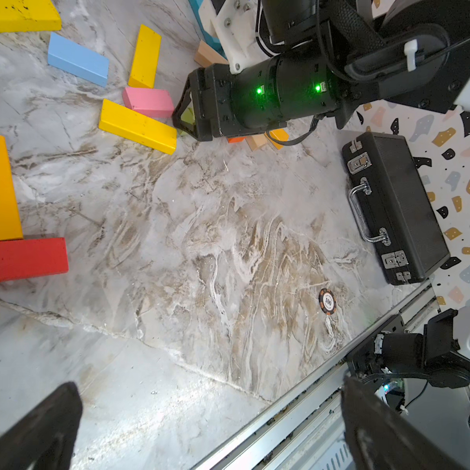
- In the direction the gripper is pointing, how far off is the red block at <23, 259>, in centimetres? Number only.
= 13.1
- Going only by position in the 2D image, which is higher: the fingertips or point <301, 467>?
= the fingertips
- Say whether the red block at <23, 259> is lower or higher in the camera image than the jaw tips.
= higher
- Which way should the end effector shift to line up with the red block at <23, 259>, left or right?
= left
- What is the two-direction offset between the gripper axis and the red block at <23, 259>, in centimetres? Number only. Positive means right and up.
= [-15.7, -2.3]
